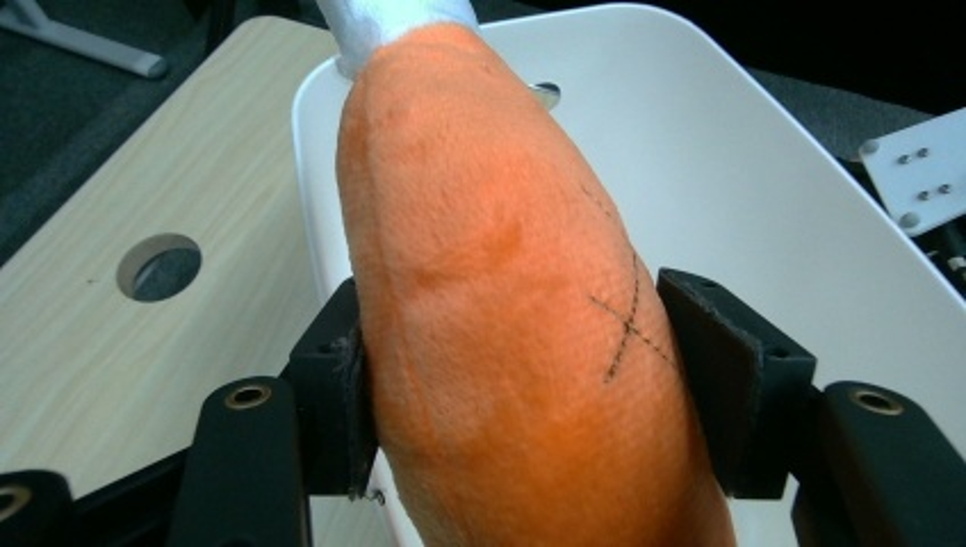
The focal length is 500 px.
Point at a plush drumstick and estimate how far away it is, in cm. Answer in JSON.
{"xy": [541, 438], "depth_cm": 6.8}
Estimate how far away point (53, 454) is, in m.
0.251
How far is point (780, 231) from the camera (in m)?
0.212
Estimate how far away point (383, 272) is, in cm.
7.5
